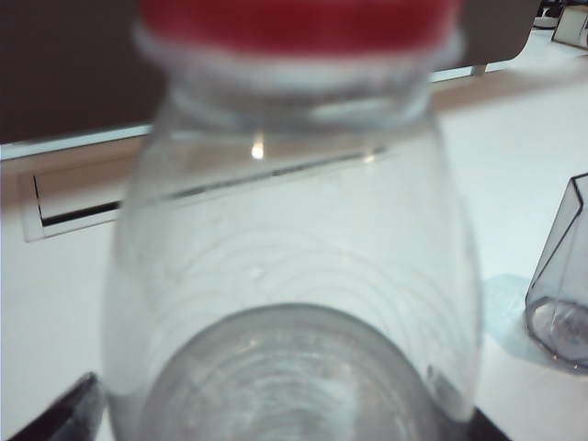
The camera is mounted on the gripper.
Could you check which is nearer to the camera, the point at (70,186) or the point at (68,293)? Answer: the point at (68,293)
What is the direct line distance between the point at (479,343) and the point at (68,293)? (Unit: cm) Answer: 27.7 cm
Guess how far the point at (54,209) is from the lens. (Unit: cm) Answer: 36.9 cm
How far does the camera sit from the point at (300,111)? (Unit: cm) Answer: 51.5 cm
Is the separation between the point at (479,343) and the camera under 50 cm? Reply YES or NO. Answer: YES
